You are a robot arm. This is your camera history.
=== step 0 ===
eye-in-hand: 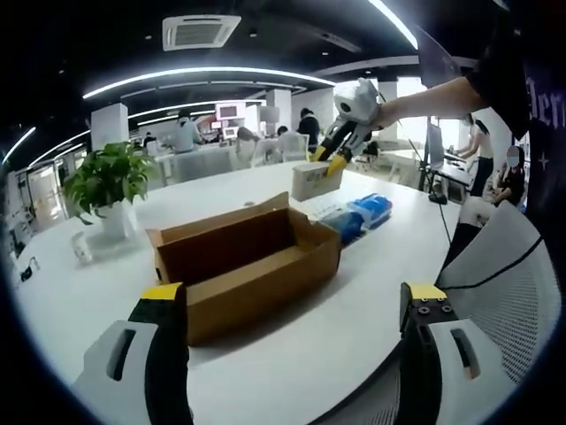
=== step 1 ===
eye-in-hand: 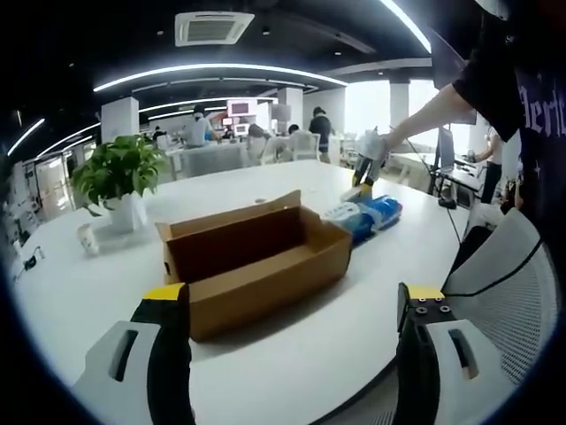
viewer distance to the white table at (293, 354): 18.8 cm
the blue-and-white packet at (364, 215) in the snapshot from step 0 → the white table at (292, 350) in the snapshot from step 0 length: 36.9 cm
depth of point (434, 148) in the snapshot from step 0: 81.0 cm
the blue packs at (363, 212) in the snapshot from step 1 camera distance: 44.0 cm
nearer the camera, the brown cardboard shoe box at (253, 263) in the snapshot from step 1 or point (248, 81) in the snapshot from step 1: the brown cardboard shoe box at (253, 263) in the snapshot from step 1
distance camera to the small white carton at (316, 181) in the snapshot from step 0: 34.1 cm
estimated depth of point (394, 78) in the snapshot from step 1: 365.5 cm
